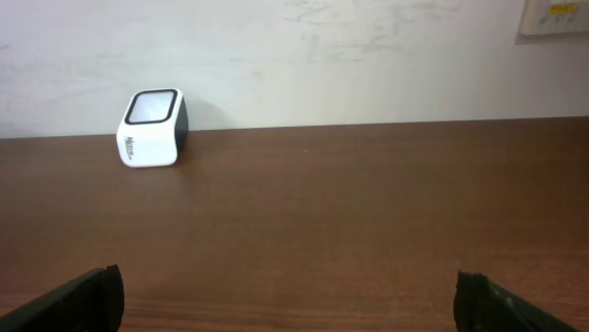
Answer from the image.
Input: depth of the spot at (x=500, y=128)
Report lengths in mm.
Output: Roughly 578 millimeters.
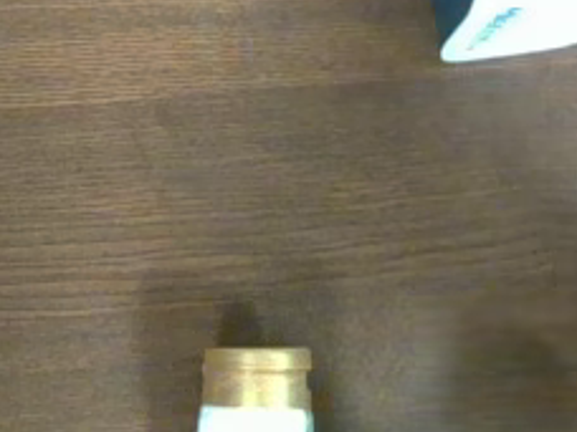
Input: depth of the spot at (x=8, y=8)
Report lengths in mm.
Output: Roughly 398 millimeters.
